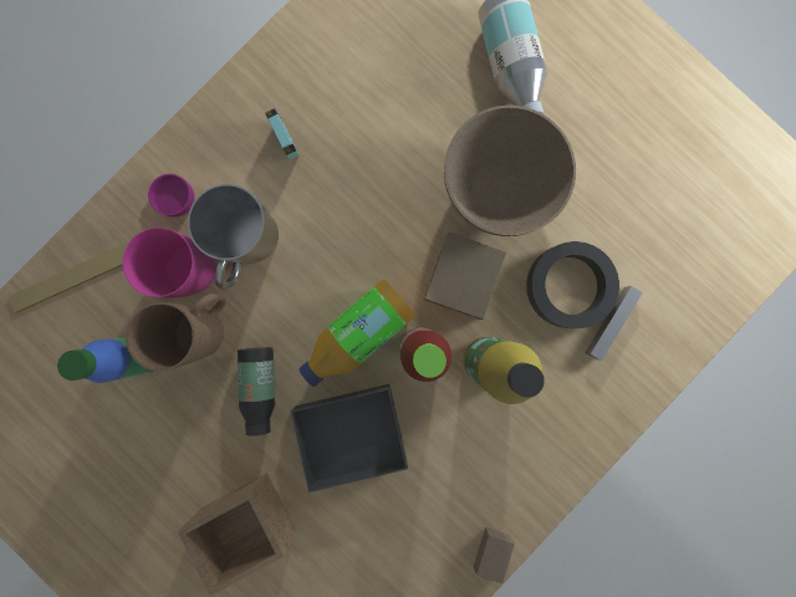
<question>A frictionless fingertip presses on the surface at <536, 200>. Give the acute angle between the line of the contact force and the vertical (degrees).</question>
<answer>49 degrees</answer>
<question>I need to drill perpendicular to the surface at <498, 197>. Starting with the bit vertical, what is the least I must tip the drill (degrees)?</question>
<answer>0 degrees</answer>
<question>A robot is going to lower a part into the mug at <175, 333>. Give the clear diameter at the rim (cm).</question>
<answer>7.0 cm</answer>
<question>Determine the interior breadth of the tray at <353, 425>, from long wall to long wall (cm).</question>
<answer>9.6 cm</answer>
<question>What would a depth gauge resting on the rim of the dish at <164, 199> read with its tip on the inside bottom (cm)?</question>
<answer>1.1 cm</answer>
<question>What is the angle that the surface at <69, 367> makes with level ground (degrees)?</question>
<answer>0 degrees</answer>
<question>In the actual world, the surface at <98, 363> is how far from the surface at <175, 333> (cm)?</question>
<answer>11.8 cm</answer>
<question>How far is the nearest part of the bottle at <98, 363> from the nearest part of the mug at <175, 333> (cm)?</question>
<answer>1.0 cm</answer>
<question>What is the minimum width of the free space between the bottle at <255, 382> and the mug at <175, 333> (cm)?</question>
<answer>2.8 cm</answer>
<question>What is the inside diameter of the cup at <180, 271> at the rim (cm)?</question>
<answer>7.7 cm</answer>
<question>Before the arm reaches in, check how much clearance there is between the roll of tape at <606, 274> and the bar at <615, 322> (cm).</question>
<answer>0.8 cm</answer>
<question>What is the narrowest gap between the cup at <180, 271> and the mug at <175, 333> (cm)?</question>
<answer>0.7 cm</answer>
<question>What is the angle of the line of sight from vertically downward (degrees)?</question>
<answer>2 degrees</answer>
